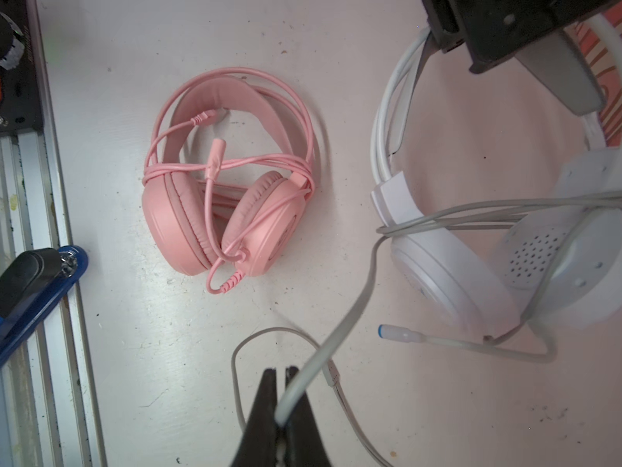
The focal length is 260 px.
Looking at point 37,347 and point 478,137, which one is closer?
point 37,347

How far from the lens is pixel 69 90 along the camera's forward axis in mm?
288

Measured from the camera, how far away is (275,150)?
1.079 ft

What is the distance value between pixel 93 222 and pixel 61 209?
41 millimetres

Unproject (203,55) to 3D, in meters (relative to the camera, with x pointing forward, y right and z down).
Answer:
(0.321, -0.140, -0.215)

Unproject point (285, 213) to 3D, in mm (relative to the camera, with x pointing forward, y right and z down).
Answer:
(227, -24, -16)

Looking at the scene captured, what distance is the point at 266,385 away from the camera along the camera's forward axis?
0.270ft

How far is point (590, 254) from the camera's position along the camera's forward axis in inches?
7.32

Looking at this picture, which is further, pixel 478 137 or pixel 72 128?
pixel 478 137

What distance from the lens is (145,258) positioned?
0.29 m

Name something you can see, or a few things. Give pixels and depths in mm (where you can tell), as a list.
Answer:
- pink headphones (226, 202)
- white headphones (448, 259): 180 mm

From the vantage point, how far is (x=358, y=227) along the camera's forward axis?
34.0cm

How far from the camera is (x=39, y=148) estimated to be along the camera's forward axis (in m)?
0.28

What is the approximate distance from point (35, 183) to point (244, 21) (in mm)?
320

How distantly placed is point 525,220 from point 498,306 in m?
0.10

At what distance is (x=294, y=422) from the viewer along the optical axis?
0.07 meters

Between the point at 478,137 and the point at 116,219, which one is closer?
the point at 116,219

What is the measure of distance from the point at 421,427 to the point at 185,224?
353 mm
